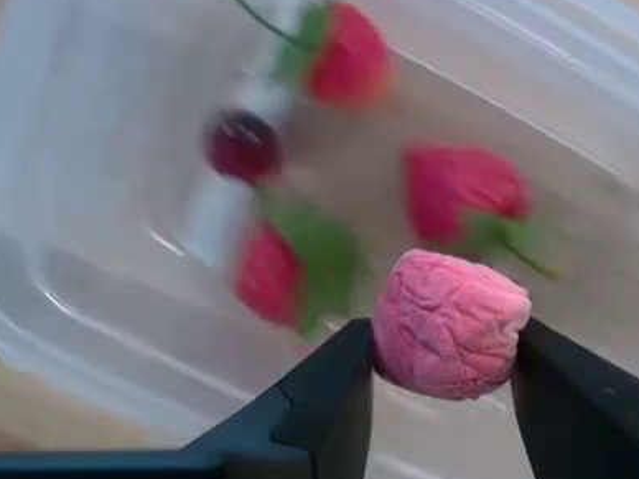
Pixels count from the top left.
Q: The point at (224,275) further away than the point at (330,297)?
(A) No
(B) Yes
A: (B) Yes
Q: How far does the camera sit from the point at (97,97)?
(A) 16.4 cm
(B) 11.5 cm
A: (A) 16.4 cm
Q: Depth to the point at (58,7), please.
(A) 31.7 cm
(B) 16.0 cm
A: (B) 16.0 cm
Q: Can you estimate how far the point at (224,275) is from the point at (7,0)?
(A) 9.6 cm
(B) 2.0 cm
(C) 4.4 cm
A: (A) 9.6 cm
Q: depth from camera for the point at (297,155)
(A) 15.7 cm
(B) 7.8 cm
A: (A) 15.7 cm
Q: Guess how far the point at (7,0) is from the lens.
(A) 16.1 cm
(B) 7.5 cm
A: (A) 16.1 cm
